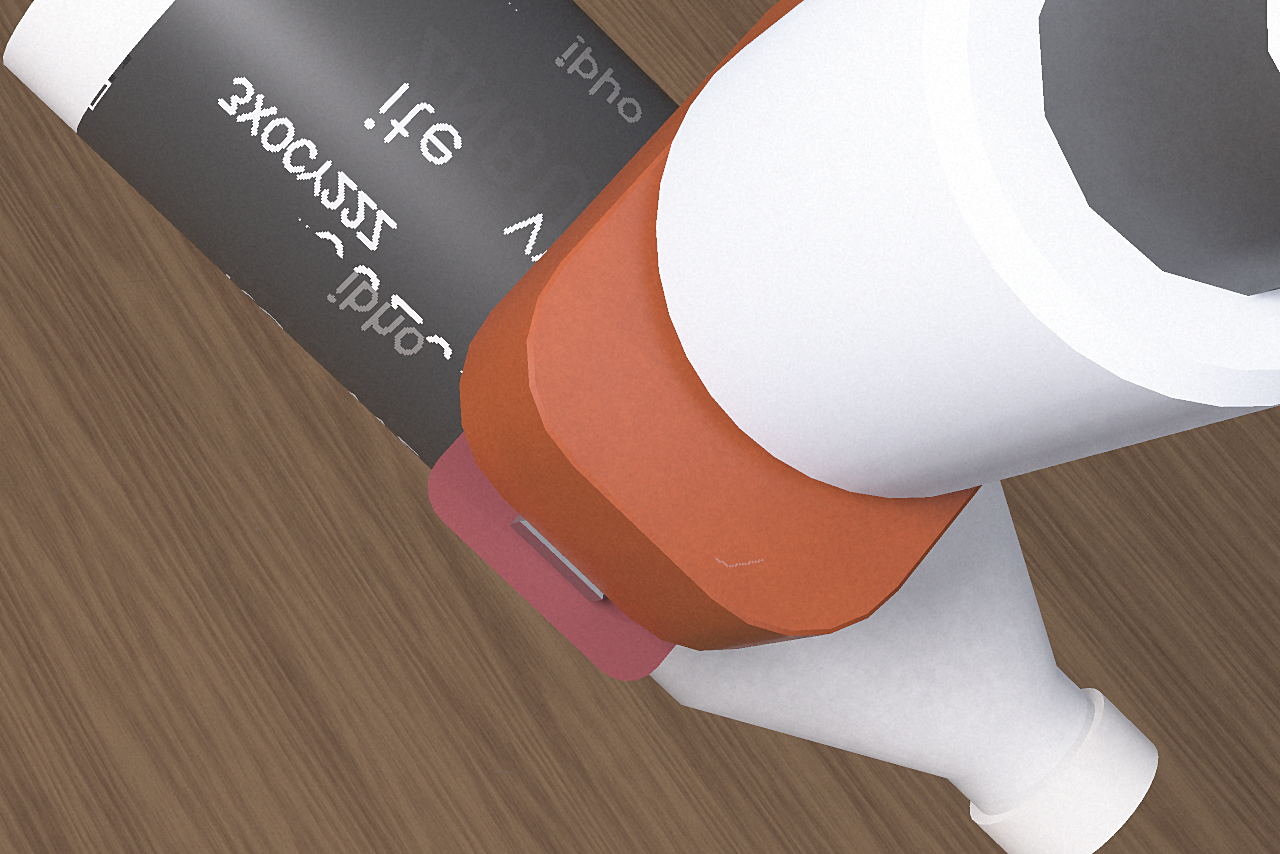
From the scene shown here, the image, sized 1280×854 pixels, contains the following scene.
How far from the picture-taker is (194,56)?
340 millimetres

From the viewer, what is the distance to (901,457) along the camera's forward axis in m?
0.269

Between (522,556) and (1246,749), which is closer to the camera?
(522,556)

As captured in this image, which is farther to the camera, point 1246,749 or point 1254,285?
point 1246,749

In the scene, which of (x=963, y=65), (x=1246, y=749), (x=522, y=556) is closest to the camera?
(x=963, y=65)

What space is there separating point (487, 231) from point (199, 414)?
1096 millimetres

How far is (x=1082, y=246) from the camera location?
21.9cm

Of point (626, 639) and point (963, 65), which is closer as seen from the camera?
point (963, 65)

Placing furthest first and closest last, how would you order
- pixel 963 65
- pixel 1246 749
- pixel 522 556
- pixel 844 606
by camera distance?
pixel 1246 749
pixel 522 556
pixel 844 606
pixel 963 65

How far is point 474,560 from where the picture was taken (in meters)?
1.357

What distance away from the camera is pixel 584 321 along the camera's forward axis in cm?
28.6

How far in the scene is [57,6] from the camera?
34.2 cm

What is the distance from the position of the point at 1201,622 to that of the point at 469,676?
407 mm

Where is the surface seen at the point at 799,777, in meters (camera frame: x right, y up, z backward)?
(0.085, -0.188, -1.282)

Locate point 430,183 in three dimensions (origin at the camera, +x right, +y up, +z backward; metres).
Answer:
(-0.030, 0.035, -0.343)

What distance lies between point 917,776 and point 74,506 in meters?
0.506

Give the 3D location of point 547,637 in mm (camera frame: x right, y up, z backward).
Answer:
(-51, -117, -1330)

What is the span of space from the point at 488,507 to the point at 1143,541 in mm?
1082

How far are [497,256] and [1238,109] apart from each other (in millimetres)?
165

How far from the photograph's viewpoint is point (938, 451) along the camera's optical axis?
0.263 meters

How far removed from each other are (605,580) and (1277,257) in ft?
0.394

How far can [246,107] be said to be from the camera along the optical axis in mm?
342

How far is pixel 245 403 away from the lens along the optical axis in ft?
4.651
